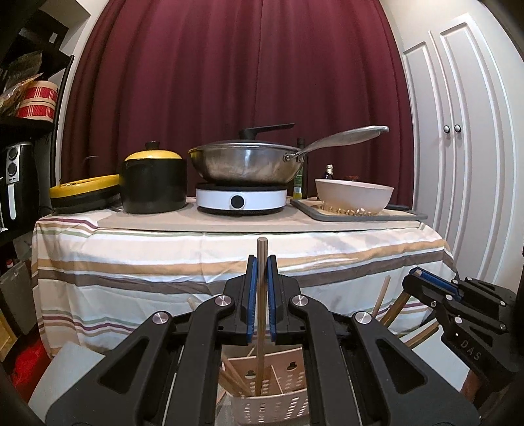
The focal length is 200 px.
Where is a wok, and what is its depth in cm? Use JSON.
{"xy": [241, 163], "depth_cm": 43.0}
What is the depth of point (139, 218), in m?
0.444
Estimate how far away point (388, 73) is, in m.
0.660
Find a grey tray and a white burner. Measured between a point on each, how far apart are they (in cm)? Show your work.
Grey tray: at (306, 209), depth ≈ 53.8 cm
White burner: at (241, 202), depth ≈ 44.3 cm
Offset across the image ≈ 16.7 cm
Depth offset = 53.8 − 44.3 = 9.5 cm
Straight-line distance = √(offset across the image² + depth offset²) = √(16.7² + 9.5²) = 19.2 cm
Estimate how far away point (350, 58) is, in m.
0.758
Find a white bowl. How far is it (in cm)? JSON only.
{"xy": [337, 194], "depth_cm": 47.7}
